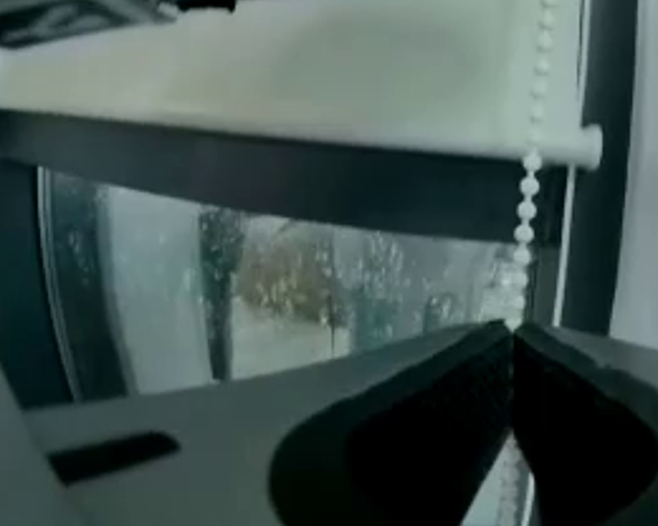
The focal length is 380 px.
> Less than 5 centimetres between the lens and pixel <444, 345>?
Nope.
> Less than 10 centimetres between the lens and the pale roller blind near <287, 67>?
Nope.
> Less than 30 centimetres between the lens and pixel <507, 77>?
Yep.
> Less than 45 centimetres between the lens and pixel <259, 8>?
Yep.
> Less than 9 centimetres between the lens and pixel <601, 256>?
Nope.
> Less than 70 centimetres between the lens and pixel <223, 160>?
Yep.
